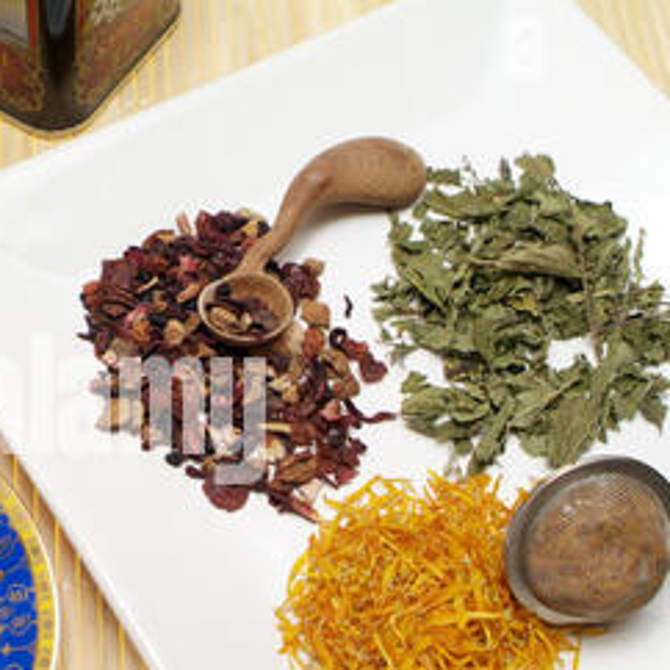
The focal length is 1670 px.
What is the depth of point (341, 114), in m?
0.618
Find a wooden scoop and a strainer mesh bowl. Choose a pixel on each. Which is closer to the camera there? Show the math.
Wooden scoop: pixel (308, 192), depth ≈ 58.6 cm
Strainer mesh bowl: pixel (596, 546), depth ≈ 51.2 cm
Depths: 51.2 < 58.6
Answer: strainer mesh bowl
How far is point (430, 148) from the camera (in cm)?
62.2
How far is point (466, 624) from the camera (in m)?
0.511
